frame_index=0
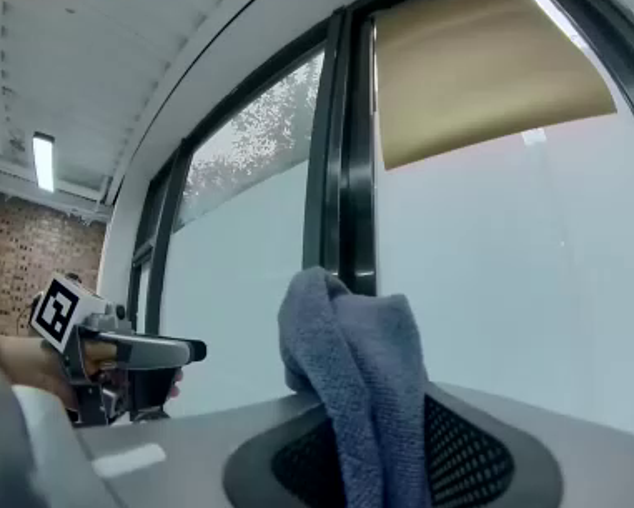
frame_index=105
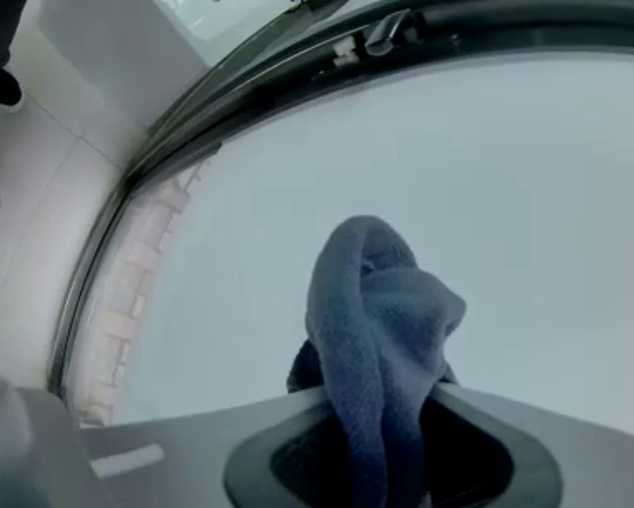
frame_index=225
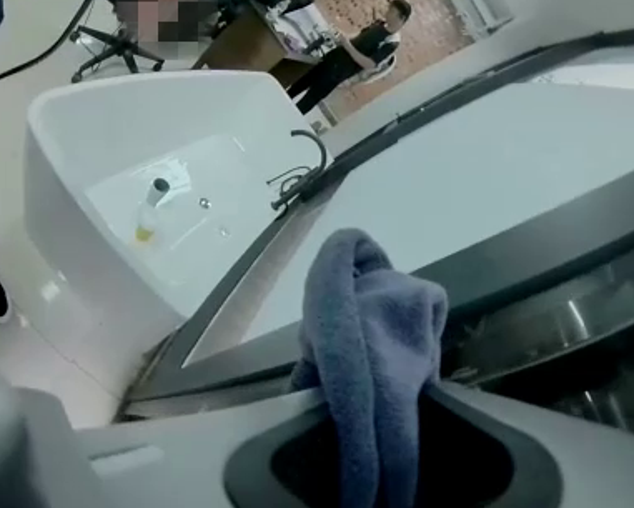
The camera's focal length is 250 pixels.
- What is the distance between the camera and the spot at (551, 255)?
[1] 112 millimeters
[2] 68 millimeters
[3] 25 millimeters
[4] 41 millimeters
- 1
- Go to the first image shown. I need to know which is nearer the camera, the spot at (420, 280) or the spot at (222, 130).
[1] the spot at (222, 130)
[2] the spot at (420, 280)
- 2
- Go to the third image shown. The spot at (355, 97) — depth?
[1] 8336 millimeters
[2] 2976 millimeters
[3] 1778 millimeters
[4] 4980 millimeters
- 2
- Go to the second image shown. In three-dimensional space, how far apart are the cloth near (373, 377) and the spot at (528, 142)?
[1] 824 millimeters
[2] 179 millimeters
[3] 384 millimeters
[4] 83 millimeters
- 2
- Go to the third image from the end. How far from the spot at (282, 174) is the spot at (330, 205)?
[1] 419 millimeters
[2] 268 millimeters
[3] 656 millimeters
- 1
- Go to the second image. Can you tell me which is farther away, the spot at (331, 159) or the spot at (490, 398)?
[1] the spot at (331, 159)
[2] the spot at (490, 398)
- 1
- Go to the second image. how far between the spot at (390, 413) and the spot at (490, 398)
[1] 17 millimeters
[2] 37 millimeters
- 2
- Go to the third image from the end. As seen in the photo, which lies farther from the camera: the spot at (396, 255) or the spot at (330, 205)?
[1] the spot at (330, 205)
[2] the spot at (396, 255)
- 1
